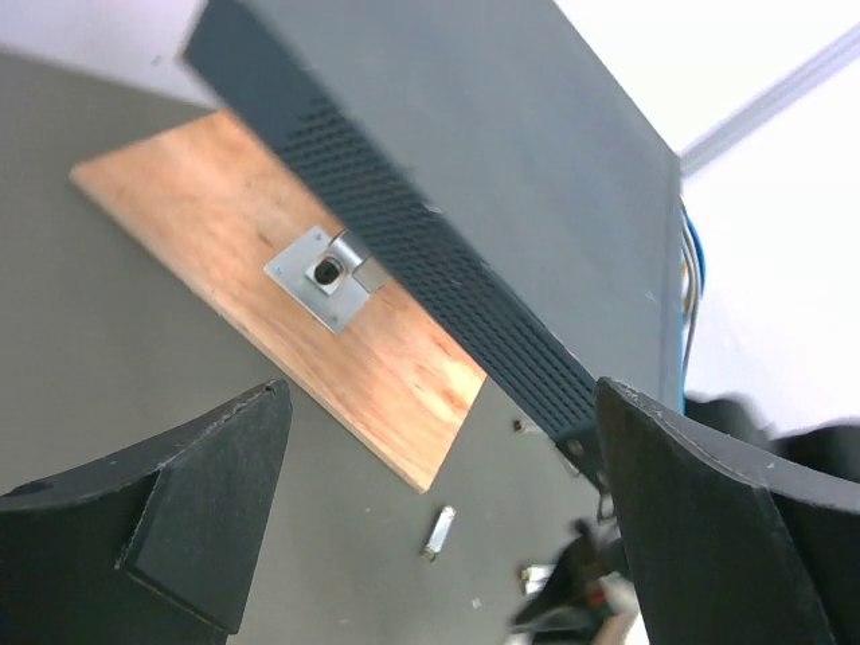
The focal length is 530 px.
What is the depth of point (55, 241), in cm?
42.8
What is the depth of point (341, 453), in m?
0.494
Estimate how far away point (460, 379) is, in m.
0.618
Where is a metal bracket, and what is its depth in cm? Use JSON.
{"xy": [327, 272], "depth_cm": 52.3}
